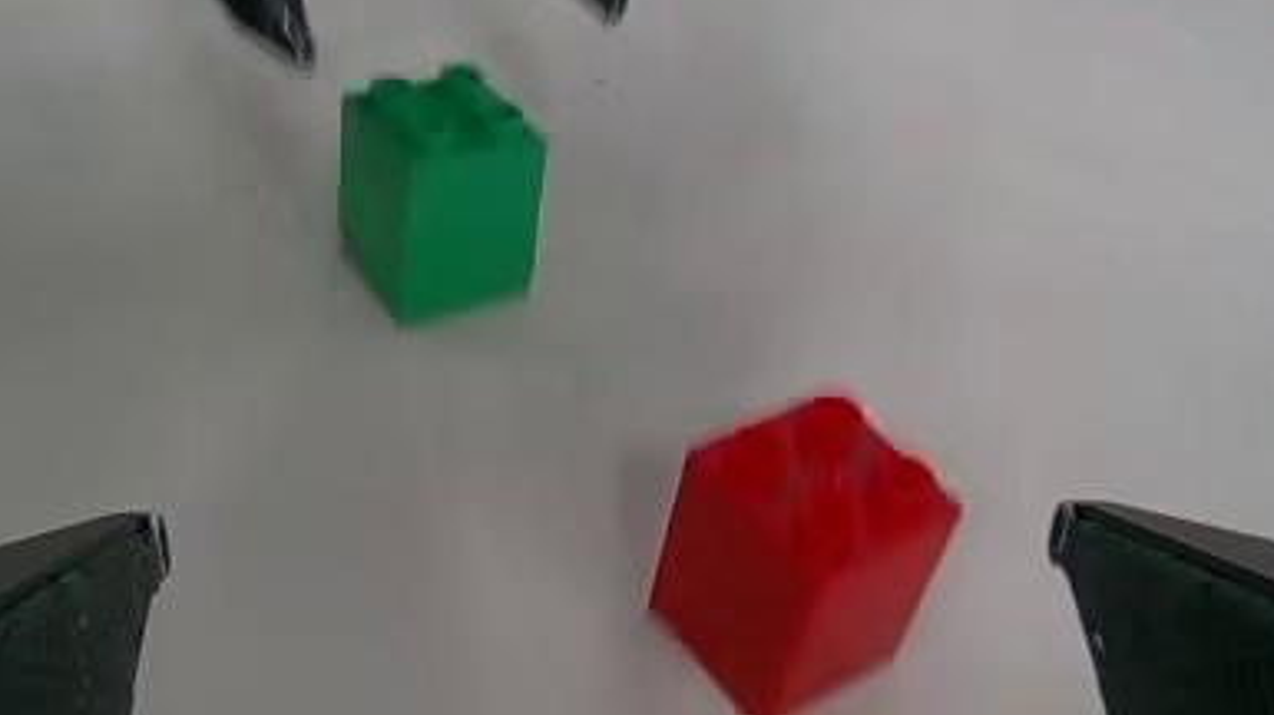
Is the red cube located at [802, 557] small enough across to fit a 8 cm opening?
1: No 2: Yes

2

